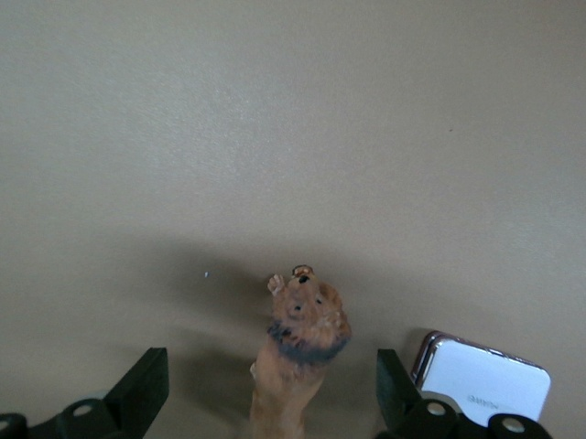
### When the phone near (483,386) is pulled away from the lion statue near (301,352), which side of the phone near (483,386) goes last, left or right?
left

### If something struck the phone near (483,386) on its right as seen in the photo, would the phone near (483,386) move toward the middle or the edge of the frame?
the middle

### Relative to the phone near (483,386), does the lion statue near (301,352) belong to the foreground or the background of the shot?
the foreground

